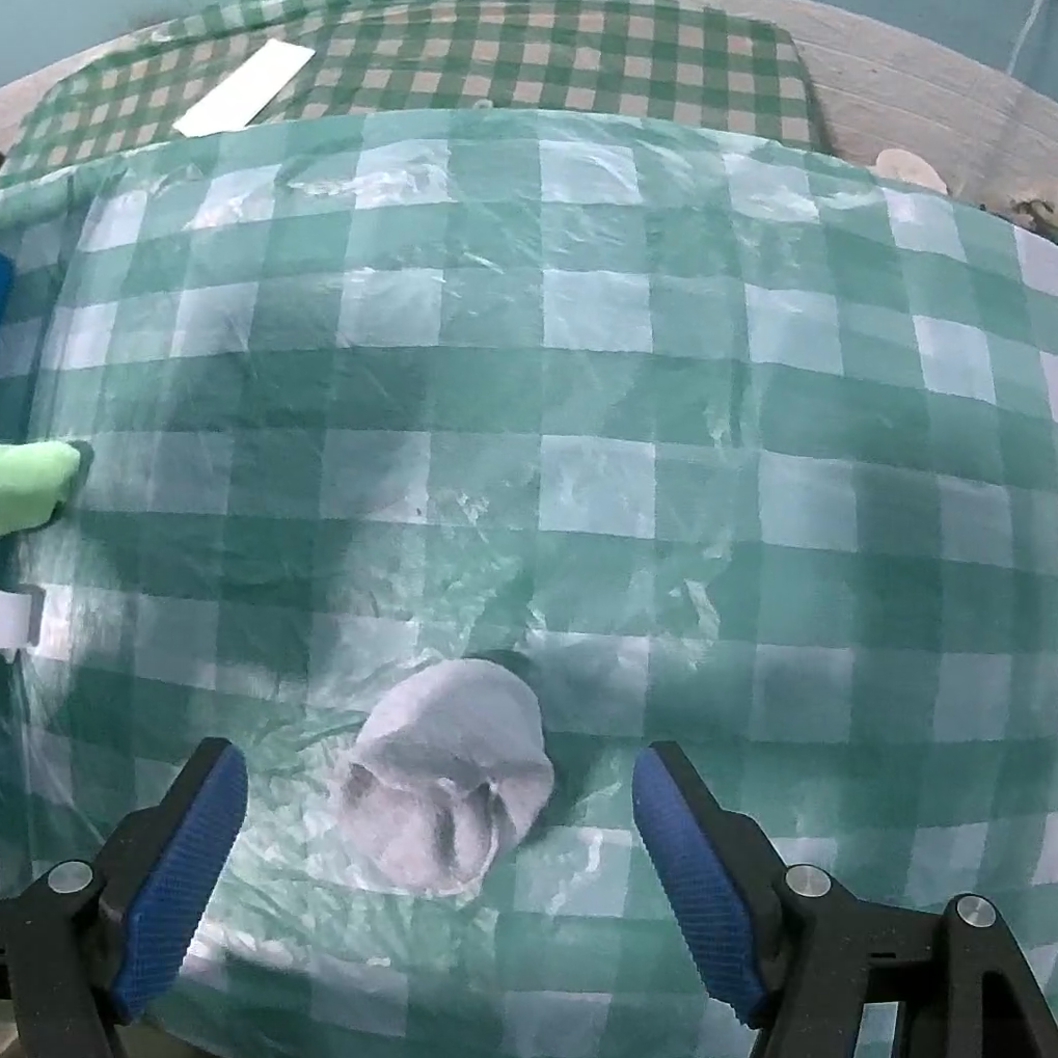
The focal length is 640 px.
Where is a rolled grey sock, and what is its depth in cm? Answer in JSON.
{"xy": [450, 782], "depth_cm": 14.4}
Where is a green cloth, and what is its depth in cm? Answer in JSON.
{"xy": [14, 486], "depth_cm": 20.2}
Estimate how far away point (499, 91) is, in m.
0.547
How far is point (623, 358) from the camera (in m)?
0.187
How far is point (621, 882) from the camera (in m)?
0.178
